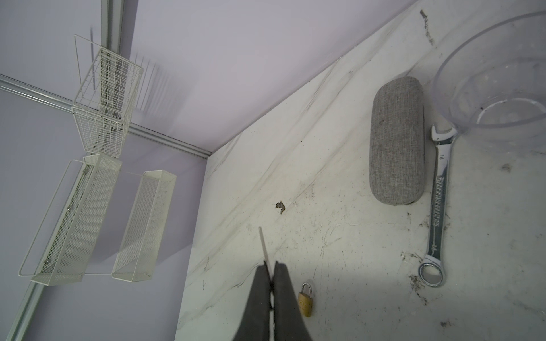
Depth to pixel x=329, y=30, please. Use inches. A rough figure will do.
15in.

Depth to pixel x=238, y=44, please. Use inches. A rough figure will do.
16in.

Depth to pixel x=389, y=139, please. Use inches. A rough figure will do.
10in.

Depth to pixel x=284, y=296, please. Use inches. A rough figure will do.
3in.

Depth to pixel x=376, y=207, please. Use inches. A rough figure will do.
11in.

Depth to pixel x=411, y=291, please. Use inches. A rough figure will do.
8in.

